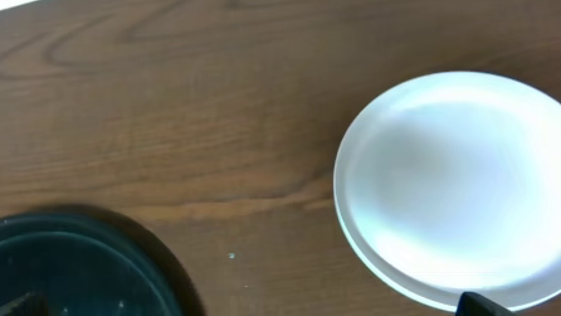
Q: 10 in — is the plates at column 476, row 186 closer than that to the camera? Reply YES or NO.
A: NO
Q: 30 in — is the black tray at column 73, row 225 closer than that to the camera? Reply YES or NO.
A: YES
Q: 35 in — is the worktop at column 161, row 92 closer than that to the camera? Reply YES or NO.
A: YES
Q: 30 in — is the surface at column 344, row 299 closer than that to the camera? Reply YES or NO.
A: YES
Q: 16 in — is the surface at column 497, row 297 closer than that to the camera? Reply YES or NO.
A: YES
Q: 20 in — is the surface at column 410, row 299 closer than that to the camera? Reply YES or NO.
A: YES
